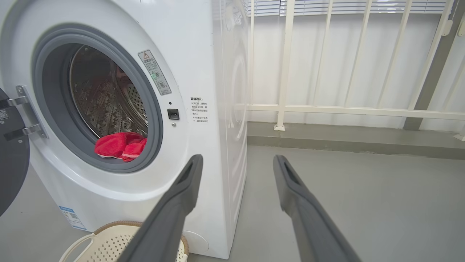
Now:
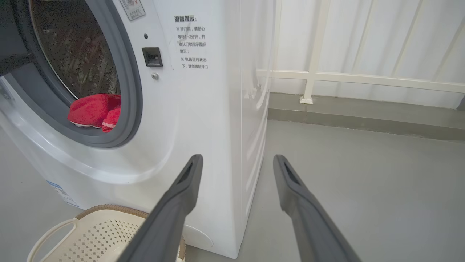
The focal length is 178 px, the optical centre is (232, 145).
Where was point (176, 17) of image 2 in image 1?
[191, 98]
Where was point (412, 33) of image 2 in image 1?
[355, 73]
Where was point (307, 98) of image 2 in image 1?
[280, 125]
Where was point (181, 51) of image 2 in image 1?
[193, 113]
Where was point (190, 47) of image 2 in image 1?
[198, 112]
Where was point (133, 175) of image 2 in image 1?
[145, 193]
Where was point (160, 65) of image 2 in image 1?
[178, 119]
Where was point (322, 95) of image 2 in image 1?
[292, 122]
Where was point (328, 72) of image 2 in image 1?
[295, 104]
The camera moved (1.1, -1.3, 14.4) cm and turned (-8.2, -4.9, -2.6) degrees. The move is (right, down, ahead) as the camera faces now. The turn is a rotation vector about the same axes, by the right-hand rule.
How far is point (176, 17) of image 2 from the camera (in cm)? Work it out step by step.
In image 1: (191, 98)
Lens distortion: small
With the camera's turn undone = (191, 98) rotated by (8.2, 4.9, 2.6) degrees = (208, 69)
Disparity in y = 69 − 17 = 52 px
Pixels from centre = 69 − 145 = -76 px
Depth = (focal length × move down − pixels from centre × move ahead) / disparity = (178 × (-1.3) − (-76) × 14.4) / 52 = (-231.4 − (-1094.4)) / 52 = 863 / 52 = 16.6 cm
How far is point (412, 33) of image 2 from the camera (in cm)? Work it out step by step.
In image 1: (355, 73)
Lens distortion: too large to triangulate
Depth by eye ≈ 78.6 cm
